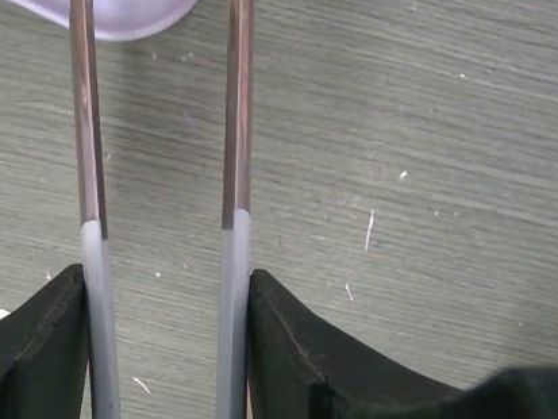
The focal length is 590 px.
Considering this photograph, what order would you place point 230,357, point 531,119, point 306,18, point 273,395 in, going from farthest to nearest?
point 531,119 → point 306,18 → point 230,357 → point 273,395

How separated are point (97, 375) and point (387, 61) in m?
0.155

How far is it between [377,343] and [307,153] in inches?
3.39

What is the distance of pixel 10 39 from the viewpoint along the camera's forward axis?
0.203 m

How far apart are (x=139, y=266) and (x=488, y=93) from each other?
148mm

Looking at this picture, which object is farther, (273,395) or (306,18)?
(306,18)

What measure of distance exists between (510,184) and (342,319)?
0.083 meters

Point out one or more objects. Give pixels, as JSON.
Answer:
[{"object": "long metal tweezers", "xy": [84, 81]}]

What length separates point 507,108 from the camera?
9.25 inches

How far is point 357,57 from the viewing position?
0.729 feet

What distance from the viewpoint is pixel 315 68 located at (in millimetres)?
221

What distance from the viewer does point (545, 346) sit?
0.860 feet

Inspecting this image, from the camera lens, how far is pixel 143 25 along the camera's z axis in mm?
198

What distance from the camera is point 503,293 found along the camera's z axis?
25.4 cm

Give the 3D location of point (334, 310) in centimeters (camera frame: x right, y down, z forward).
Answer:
(2.1, 4.1, 24.6)

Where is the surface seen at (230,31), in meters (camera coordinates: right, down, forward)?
(-0.018, -0.064, 0.210)

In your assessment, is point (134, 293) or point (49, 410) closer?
point (49, 410)

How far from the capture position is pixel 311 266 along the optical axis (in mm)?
240
